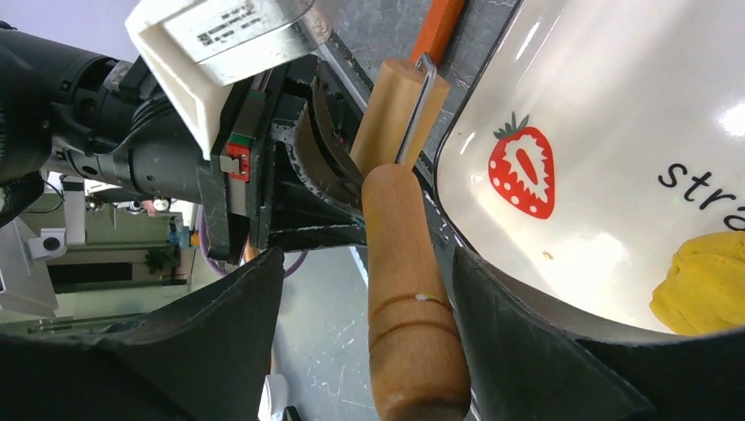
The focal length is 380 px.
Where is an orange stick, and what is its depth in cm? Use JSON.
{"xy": [441, 21], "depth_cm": 28.0}
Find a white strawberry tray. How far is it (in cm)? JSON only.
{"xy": [588, 173], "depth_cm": 20.2}
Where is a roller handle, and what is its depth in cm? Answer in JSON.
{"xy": [420, 381], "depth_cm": 9.8}
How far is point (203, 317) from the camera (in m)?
0.081
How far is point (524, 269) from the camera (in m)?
0.234
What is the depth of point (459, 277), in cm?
13.4
